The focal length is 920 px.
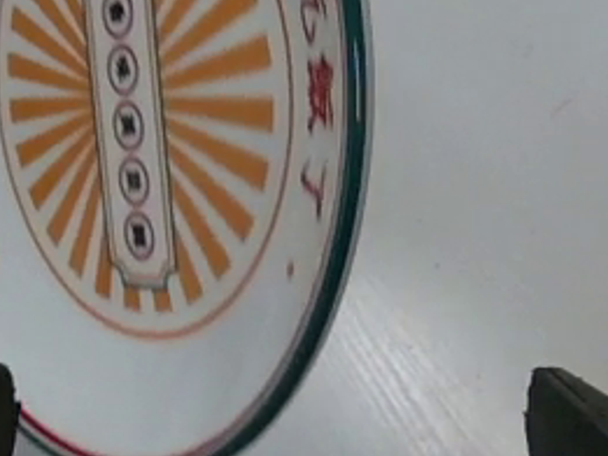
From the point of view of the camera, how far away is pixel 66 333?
25.6 cm

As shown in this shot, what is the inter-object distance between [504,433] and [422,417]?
0.137 ft

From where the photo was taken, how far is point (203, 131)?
0.210 meters

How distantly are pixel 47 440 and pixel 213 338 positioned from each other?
0.067 meters

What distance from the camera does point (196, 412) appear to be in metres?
0.213

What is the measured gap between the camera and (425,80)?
569 mm

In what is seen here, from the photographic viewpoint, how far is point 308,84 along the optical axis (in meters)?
0.178

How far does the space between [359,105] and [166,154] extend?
0.073 m

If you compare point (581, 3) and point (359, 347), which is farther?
point (581, 3)

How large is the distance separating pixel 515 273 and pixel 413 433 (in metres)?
0.103

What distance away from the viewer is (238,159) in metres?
0.202

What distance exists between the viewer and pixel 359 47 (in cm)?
16.0

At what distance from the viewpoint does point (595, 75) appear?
0.537m

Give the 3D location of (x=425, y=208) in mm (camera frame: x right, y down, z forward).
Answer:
(69, -11, 523)

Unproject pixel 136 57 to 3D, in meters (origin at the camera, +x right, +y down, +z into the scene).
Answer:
(-0.041, -0.041, 0.224)

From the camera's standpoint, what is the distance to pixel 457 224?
0.512 meters

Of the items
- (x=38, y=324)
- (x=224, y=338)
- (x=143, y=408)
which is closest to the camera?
(x=224, y=338)

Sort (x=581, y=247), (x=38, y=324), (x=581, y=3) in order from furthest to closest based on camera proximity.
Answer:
(x=581, y=3) → (x=581, y=247) → (x=38, y=324)

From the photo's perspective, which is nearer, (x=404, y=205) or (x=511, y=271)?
(x=511, y=271)

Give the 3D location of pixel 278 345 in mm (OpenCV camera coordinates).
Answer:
(-5, 24, 188)

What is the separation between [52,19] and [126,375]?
0.320 ft

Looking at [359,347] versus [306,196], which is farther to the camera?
[359,347]

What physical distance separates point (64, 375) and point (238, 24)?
114 millimetres
